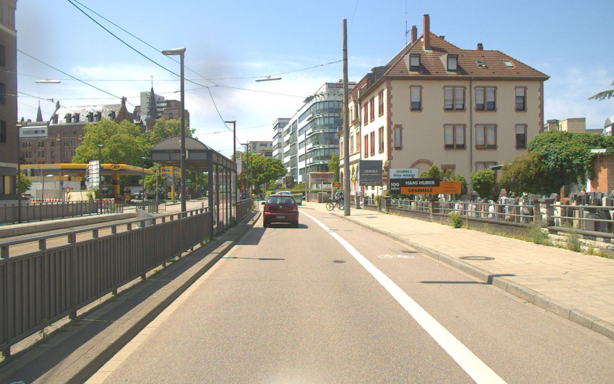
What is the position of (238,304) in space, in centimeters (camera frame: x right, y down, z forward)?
(-97, 151, 765)

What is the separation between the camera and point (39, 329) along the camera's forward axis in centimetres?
512

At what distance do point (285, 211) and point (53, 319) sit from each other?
59.8 ft

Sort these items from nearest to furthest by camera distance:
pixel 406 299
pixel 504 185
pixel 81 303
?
pixel 81 303 → pixel 406 299 → pixel 504 185

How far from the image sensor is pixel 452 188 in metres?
35.9

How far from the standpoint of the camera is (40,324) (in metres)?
5.14

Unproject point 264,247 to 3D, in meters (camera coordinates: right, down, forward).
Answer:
(-1.22, 1.53, 15.59)

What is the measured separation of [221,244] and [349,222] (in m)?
15.4

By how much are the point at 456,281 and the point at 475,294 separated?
1.27 metres

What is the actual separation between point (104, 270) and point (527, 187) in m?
35.7

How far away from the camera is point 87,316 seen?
6406 millimetres

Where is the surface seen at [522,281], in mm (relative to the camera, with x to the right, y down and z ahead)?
(3733, 1475, 9303)

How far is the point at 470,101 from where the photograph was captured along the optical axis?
163ft

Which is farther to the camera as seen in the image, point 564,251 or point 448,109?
point 448,109

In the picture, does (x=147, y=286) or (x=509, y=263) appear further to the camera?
(x=509, y=263)

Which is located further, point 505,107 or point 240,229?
point 505,107

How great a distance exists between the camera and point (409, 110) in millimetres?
49002

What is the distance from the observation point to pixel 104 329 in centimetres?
579

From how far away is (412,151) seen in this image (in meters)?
49.1

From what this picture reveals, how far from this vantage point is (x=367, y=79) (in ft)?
192

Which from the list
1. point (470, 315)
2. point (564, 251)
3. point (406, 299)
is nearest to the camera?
point (470, 315)

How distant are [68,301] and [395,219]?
24466 mm

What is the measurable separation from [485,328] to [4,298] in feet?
16.3
